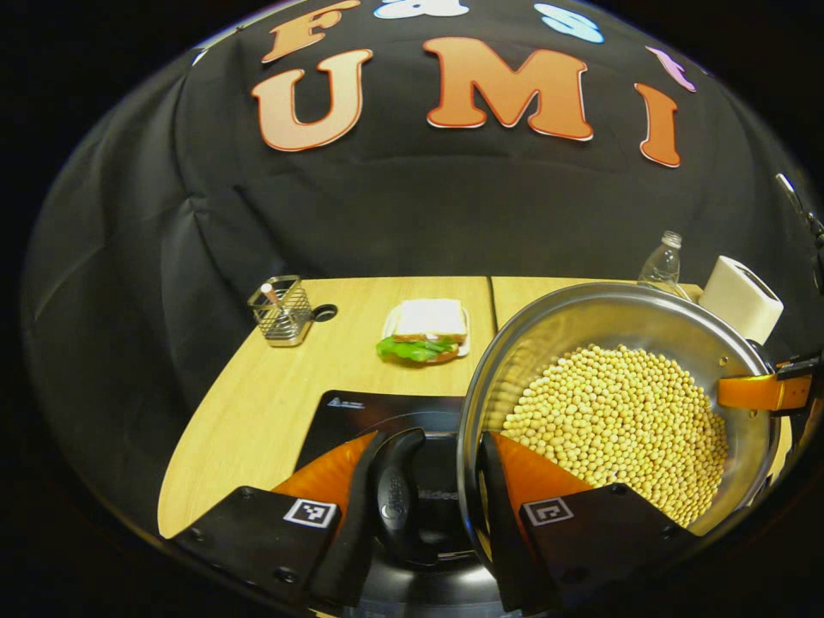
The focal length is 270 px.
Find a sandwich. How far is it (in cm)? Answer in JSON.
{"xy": [427, 336], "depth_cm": 38.0}
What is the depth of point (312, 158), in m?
0.43
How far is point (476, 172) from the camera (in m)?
0.44
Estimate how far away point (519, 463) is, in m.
0.09
